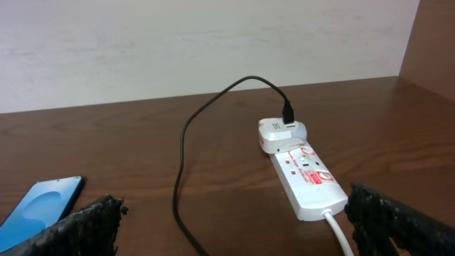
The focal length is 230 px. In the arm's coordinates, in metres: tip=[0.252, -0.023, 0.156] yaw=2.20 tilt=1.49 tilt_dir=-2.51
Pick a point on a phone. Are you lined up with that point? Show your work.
Phone: at (45, 206)
Going straight down, the gripper lands: below the image
Error right in the image ≈ -0.249 m
Error up in the image ≈ 0.146 m
Image right, in the arm's axes = (cos(yaw), sin(yaw)) = (cos(2.20), sin(2.20)) = (-0.589, 0.808)
Image up, in the arm's axes = (-sin(yaw), cos(yaw)) = (-0.808, -0.589)
Move = error right × image right + error up × image up = -0.249 × (-0.589, 0.808) + 0.146 × (-0.808, -0.589) = (0.029, -0.287) m
Goal = tip + move = (0.252, -0.023) + (0.029, -0.287) = (0.281, -0.310) m
Length of the move = √(0.029² + (-0.287)²) = 0.288 m
Lined up (within 0.02 m)? 0.288 ≥ 0.02, so no
